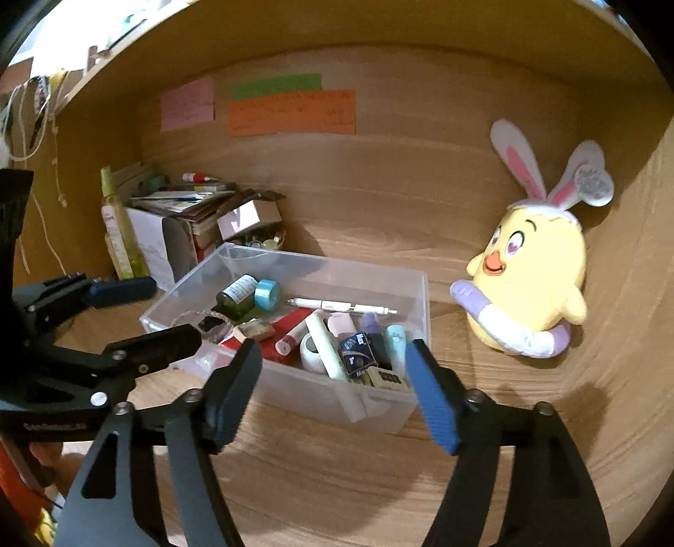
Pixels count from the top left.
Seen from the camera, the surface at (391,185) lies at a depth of 33.6 centimetres.
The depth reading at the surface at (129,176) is 35.6 centimetres.
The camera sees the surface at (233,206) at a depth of 34.2 centimetres.
